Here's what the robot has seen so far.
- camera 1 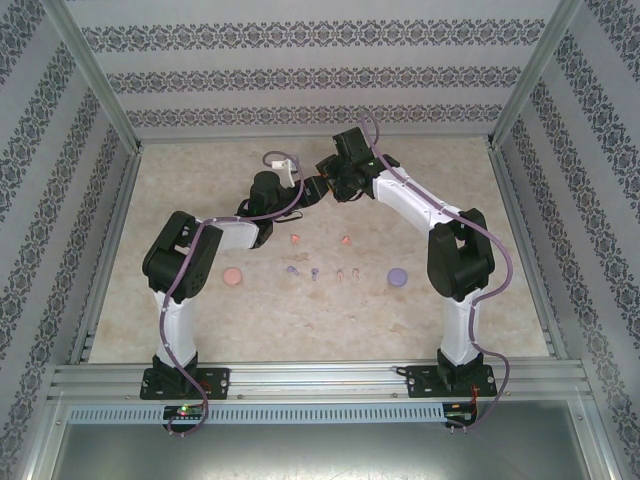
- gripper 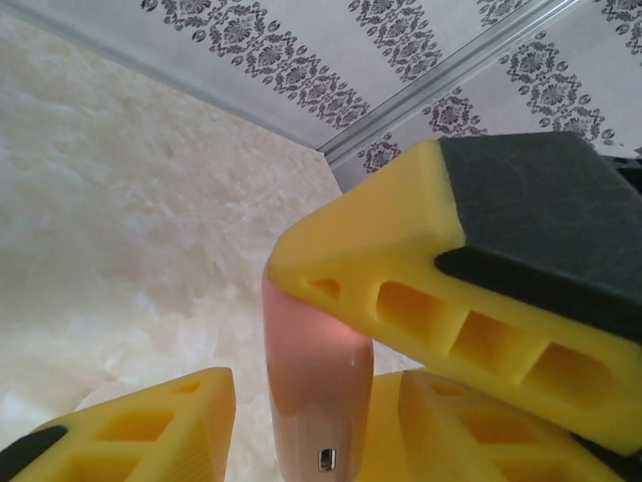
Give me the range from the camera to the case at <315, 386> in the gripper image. 0.073 m
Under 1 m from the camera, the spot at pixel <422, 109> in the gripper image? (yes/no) Yes
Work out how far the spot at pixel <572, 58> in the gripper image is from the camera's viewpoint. 0.565 m
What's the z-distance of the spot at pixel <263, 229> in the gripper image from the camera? 0.399 m
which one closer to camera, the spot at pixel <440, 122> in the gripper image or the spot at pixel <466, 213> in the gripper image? The spot at pixel <466, 213> in the gripper image
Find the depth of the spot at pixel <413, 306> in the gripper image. 0.063 m
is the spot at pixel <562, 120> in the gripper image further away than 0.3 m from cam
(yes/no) Yes
